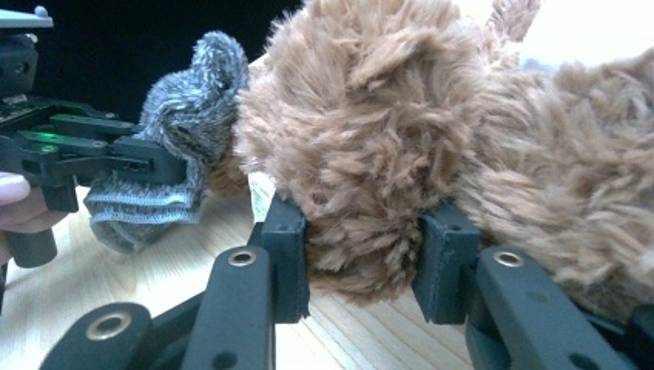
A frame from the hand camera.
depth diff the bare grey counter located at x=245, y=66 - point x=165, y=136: Not in this picture.
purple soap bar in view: 0.
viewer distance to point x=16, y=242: 221 millimeters.
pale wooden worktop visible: 1.
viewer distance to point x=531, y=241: 74 millimeters.
